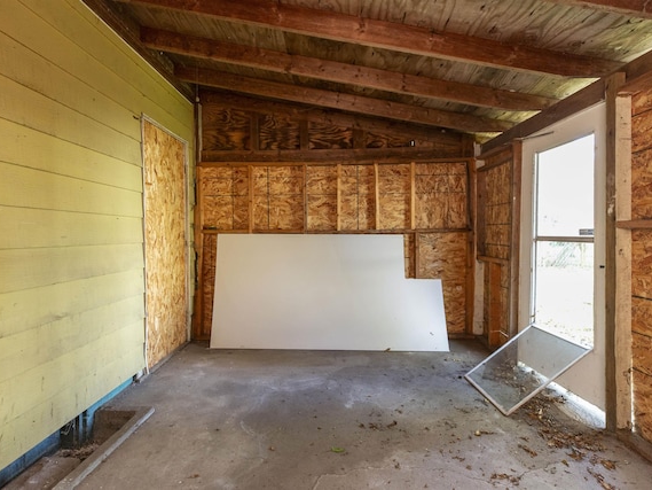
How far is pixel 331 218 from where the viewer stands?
4593 mm

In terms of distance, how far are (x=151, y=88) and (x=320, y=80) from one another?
175 centimetres

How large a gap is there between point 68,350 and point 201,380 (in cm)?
124

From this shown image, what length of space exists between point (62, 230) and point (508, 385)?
12.3 ft

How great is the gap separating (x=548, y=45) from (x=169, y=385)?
414cm

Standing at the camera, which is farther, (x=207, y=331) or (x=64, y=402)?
(x=207, y=331)

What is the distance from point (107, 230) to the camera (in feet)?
8.69

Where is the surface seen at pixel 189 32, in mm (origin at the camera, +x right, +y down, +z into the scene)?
(-1300, -2018, 3225)

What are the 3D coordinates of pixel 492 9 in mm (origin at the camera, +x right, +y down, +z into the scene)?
(1078, -1527, 2253)

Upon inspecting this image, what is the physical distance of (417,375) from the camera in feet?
11.0

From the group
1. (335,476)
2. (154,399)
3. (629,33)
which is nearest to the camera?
(335,476)

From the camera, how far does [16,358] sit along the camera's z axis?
186cm

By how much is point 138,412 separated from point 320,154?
3.48m

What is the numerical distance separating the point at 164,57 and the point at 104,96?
1340 mm

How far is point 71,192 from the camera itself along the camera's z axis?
2271mm

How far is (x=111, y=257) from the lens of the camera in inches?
107

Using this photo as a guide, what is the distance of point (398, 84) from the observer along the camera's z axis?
11.0 ft

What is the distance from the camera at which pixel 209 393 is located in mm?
2947

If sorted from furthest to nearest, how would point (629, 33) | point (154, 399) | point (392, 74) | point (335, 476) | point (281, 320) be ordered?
point (281, 320) → point (392, 74) → point (154, 399) → point (629, 33) → point (335, 476)

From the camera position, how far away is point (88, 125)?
8.04 ft

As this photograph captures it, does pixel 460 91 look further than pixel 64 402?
Yes

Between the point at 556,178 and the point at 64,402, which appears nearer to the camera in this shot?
the point at 64,402

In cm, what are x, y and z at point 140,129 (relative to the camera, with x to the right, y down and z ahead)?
(-173, -108, 314)
